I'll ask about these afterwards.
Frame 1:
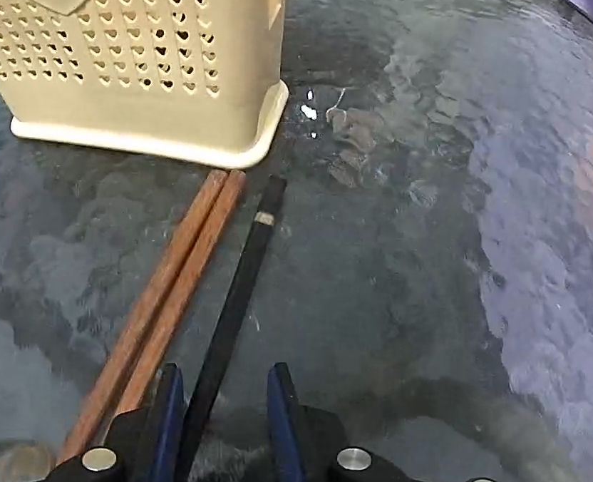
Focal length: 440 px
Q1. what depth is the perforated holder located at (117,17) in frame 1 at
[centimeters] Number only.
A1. 12.3

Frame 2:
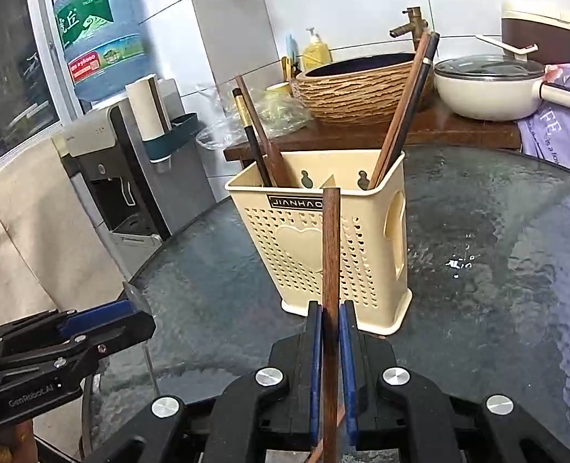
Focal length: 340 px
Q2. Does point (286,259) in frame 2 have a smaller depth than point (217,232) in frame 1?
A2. no

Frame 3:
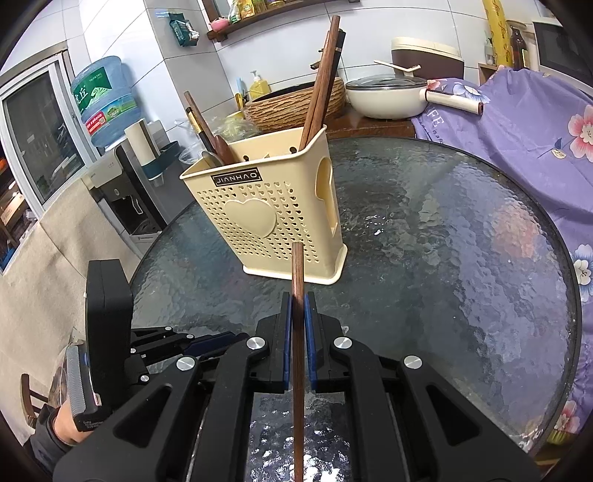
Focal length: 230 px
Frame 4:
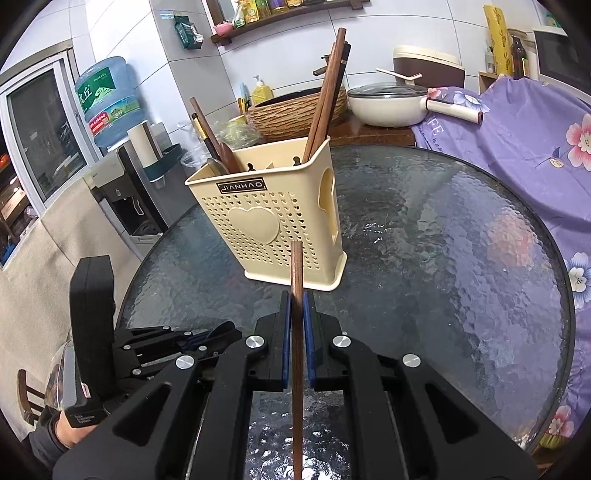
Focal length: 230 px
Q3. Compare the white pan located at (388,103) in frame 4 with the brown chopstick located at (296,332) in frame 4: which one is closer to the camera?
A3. brown chopstick

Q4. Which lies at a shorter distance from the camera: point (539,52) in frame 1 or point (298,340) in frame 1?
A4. point (298,340) in frame 1

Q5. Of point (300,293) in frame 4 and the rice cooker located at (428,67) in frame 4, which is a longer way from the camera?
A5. rice cooker located at (428,67) in frame 4

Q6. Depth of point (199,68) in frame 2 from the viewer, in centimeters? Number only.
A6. 91.2

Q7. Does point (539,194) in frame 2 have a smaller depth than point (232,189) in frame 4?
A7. no

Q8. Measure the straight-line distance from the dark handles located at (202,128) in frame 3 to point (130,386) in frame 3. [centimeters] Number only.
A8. 26.4

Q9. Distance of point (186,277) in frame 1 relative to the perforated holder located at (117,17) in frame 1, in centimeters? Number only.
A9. 9.2

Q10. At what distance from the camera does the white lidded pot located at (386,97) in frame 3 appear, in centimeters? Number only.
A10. 52.8

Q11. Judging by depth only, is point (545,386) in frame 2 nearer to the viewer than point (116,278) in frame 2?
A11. yes

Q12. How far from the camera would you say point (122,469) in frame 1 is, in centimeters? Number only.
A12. 6.5

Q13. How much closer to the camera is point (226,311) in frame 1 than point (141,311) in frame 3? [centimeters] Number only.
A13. 16.6

